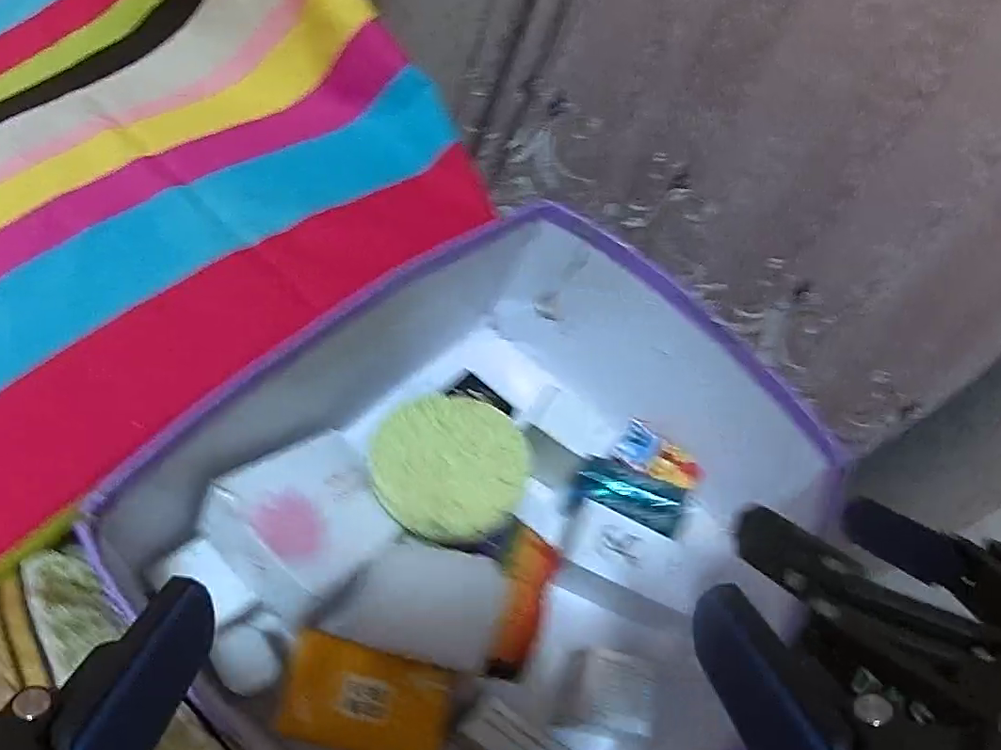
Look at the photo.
### Does the striped cloth near (72, 144) come before or after the image centre in a left-to-right scan?
before

### Suppose the striped cloth near (72, 144) gets nudged to the right in the picture; would it end up more centred?
yes

